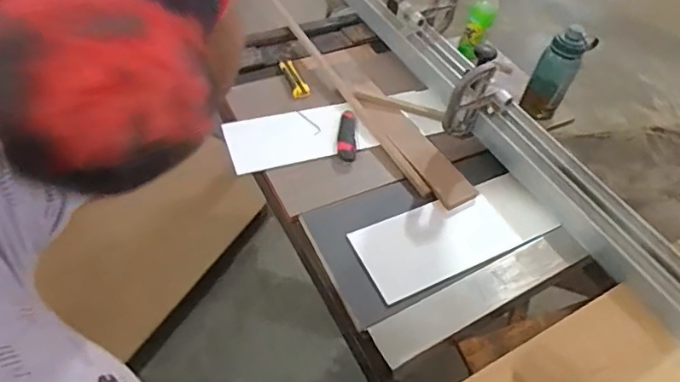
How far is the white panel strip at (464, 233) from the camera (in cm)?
97.4
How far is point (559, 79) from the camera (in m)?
1.153
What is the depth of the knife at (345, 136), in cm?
112.5
